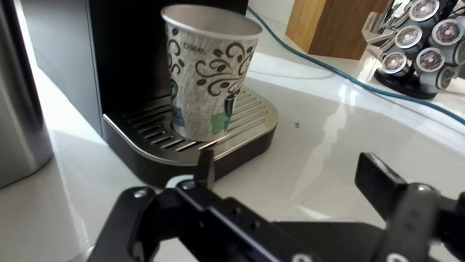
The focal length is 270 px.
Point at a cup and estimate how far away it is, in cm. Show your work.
Location: (211, 76)
Endpoints: (170, 75), (249, 66)
Span in the image = √((249 − 170)² + (75 − 66)²) = 80 px
Physical span ≈ 7.0 cm
Depth = focal length × physical span ÷ span in the image = 270 × 7.0 ÷ 80 = 23.6 cm
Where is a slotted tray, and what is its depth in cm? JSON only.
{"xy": [250, 135], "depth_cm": 30.1}
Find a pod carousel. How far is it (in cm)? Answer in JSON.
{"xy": [408, 51], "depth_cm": 59.0}
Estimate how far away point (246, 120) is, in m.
0.322
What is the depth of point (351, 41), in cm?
73.3
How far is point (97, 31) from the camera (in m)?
0.231
